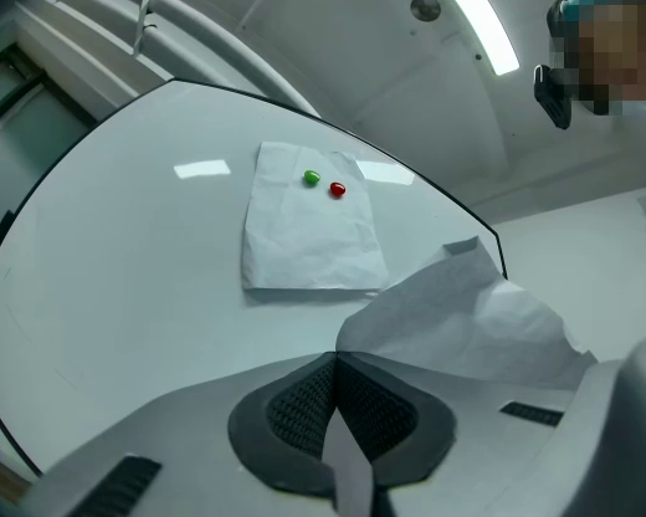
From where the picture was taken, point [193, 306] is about 7.5 inches away.
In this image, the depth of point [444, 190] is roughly 18.7 inches.
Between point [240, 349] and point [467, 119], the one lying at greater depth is point [467, 119].
